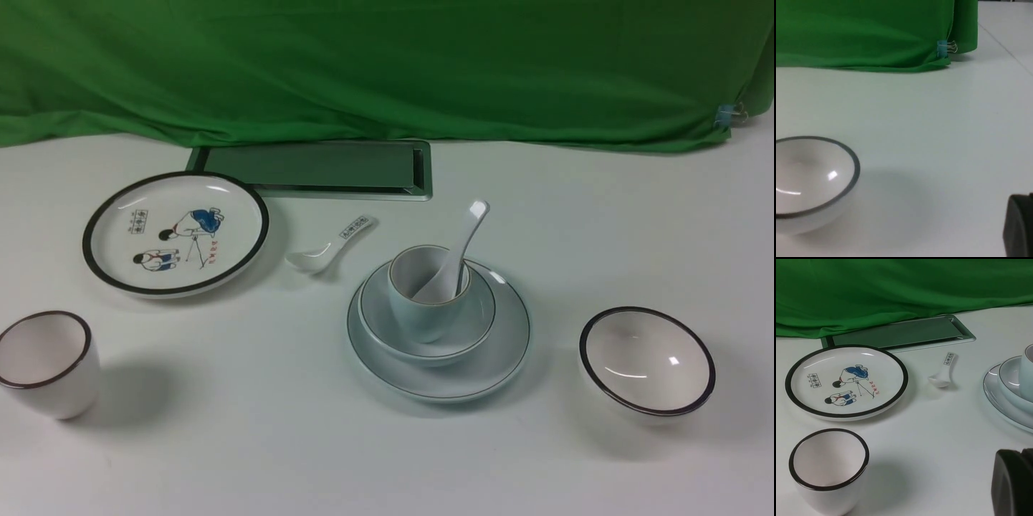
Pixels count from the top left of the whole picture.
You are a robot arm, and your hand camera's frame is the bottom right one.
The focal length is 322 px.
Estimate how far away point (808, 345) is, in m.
0.624
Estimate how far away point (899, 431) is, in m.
0.452
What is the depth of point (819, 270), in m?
0.597
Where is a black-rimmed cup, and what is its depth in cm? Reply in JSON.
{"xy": [828, 466], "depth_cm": 36.1}
